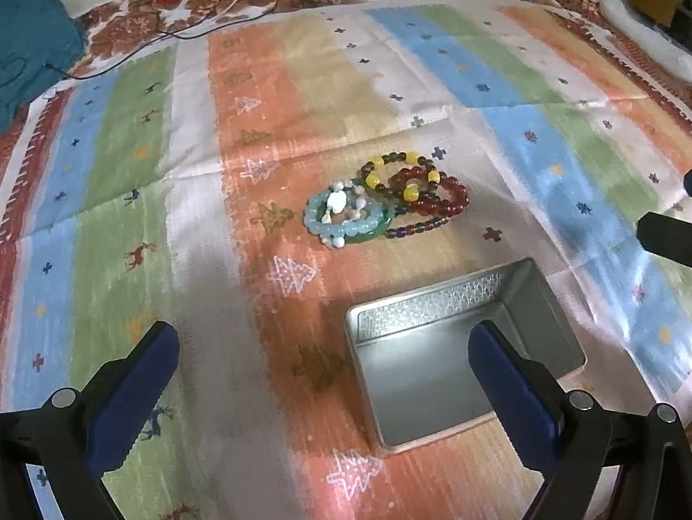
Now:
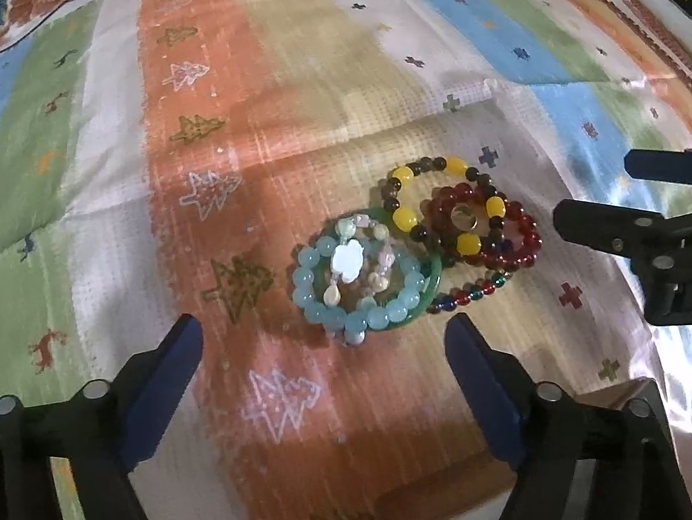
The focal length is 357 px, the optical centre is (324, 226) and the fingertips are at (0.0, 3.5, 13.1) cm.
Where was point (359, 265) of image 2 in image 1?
[343, 204]
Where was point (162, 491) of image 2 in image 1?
[205, 325]
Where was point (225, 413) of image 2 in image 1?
[256, 276]
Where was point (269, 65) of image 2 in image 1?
[300, 100]
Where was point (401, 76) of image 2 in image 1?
[385, 107]
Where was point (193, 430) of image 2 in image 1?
[234, 288]
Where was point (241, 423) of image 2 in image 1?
[265, 281]
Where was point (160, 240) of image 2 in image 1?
[226, 194]
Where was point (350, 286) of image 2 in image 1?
[338, 215]
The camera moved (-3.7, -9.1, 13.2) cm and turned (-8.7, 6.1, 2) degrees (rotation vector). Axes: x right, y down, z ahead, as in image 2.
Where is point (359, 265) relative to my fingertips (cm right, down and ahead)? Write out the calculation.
Same point in image 1: (343, 204)
Lens distortion: small
Without the rotation = (343, 204) rotated by (8.7, -6.1, -2) degrees = (303, 149)
Parallax in y = 149 - 265 = -116 px
Pixels from centre = 149 - 226 = -77 px
Depth = (focal length × move down - pixels from centre × move ahead) / parallax = (357 × (-9.1) - (-77) × 13.2) / (-116) = (-3248.7 - (-1016.4)) / (-116) = -2232.3 / (-116) = 19.2 cm
Right of the camera = (x - centre x) × depth / focal length = (359 - 324) × 19.2 / 357 = 1.9 cm
Down from the camera = (y - centre y) × depth / focal length = (265 - 226) × 19.2 / 357 = 2.1 cm
From the fingertips = (right, down, depth) - fingertips = (1.9, 2.1, 19.2) - (0.0, 3.5, 13.1) = (1.9, -1.4, 6.1) cm
Is that point where the fingertips would close? no
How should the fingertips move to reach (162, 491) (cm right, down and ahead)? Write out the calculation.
Same point in image 1: (205, 325)
Lens distortion: too large to triangulate
Estimated depth ≈ 13.3 cm
Right of the camera ≈ -8.4 cm
Down from the camera ≈ 13.8 cm
From the fingertips = (right, down, depth) - fingertips = (-8.4, 13.8, 13.3) - (0.0, 3.5, 13.1) = (-8.4, 10.3, 0.2) cm
Is that point where the fingertips would close? no
